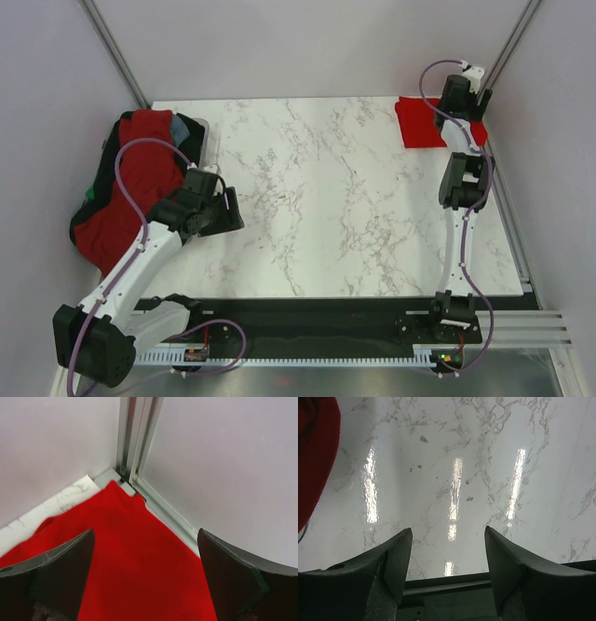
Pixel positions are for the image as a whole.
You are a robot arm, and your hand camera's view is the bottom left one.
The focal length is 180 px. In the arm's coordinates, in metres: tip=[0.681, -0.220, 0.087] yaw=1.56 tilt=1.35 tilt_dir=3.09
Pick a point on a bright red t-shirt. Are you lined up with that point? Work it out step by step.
Bright red t-shirt: pixel (135, 555)
Where the gripper would land if lowered straight down: (135, 554)
Error right in the image ≈ 0.000 m
Error up in the image ≈ -0.001 m
Image right, in the arm's axes = (cos(yaw), sin(yaw)) = (cos(1.56), sin(1.56)) = (0.011, 1.000)
Image up, in the arm's axes = (-sin(yaw), cos(yaw)) = (-1.000, 0.011)
Move = error right × image right + error up × image up = 0.000 × (0.011, 1.000) + (-0.001) × (-1.000, 0.011) = (0.001, 0.000) m
Goal = tip + move = (0.681, -0.220) + (0.001, 0.000) = (0.682, -0.220) m
Distance to move = √(0.001² + 0.000²) = 0.001 m
Lined up (within 0.02 m)? 0.001 < 0.02, so yes
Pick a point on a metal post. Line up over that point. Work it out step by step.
Metal post: pixel (135, 434)
Where the gripper would land if lowered straight down: (135, 554)
Error right in the image ≈ -0.011 m
Error up in the image ≈ 0.119 m
Image right, in the arm's axes = (cos(yaw), sin(yaw)) = (cos(1.56), sin(1.56)) = (0.011, 1.000)
Image up, in the arm's axes = (-sin(yaw), cos(yaw)) = (-1.000, 0.011)
Move = error right × image right + error up × image up = -0.011 × (0.011, 1.000) + 0.119 × (-1.000, 0.011) = (-0.119, -0.010) m
Goal = tip + move = (0.681, -0.220) + (-0.119, -0.010) = (0.562, -0.230) m
Distance to move = √((-0.119)² + (-0.010)²) = 0.119 m
Lined up to begin with (within 0.02 m)? 0.119 ≥ 0.02, so no
